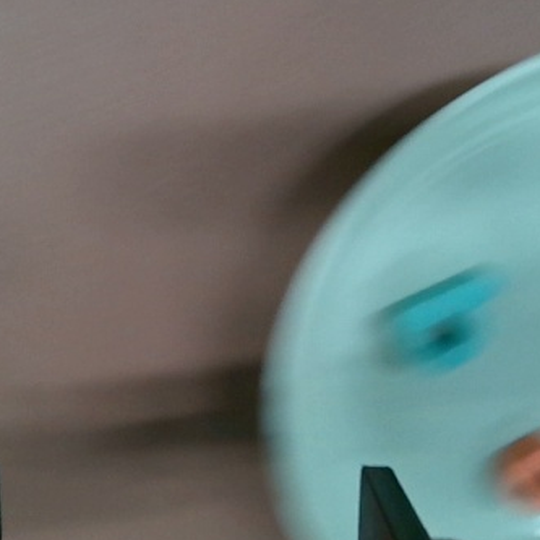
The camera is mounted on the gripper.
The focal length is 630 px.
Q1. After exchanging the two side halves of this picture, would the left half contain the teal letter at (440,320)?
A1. Yes.

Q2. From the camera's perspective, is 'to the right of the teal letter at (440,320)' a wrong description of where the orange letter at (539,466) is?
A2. No.

